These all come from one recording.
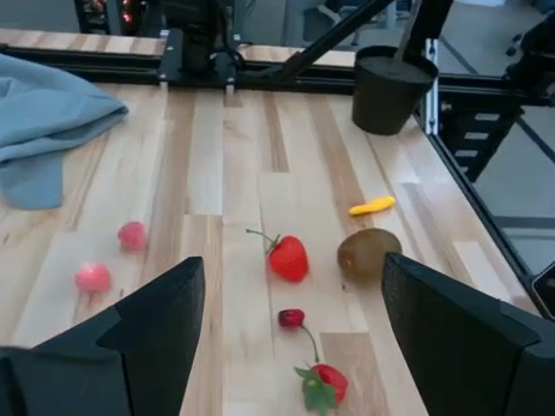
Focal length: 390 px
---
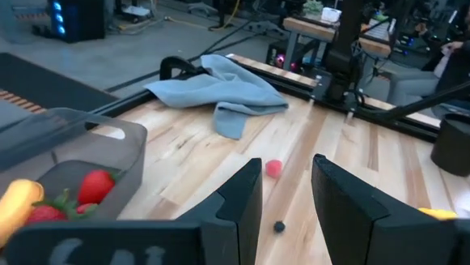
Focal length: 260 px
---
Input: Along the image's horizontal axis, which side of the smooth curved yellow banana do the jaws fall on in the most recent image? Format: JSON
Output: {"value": "right"}
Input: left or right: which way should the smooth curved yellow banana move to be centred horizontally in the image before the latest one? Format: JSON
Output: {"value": "left"}
